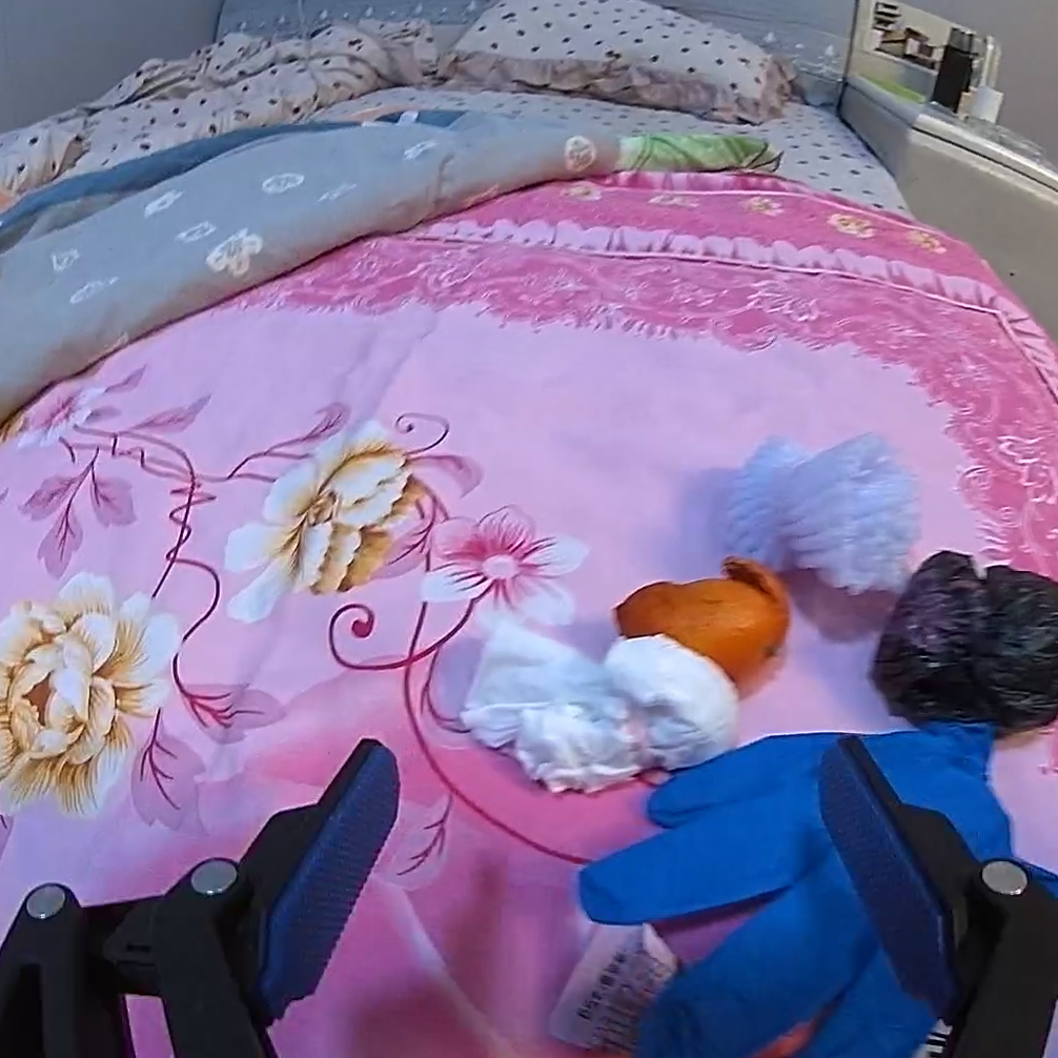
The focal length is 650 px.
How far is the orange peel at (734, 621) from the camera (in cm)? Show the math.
Actual size ~ 4.9 cm
Opposite edges: (653, 582), (783, 645)
Size in the image = sqrt((783 - 653)**2 + (645 - 582)**2) = 144 px
Distance from the camera = focal length * actual size / size in the image = 650 * 4.9 / 144 = 22.1 cm
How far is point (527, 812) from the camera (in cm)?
18.7
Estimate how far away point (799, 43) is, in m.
1.253
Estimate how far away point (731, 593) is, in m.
0.210
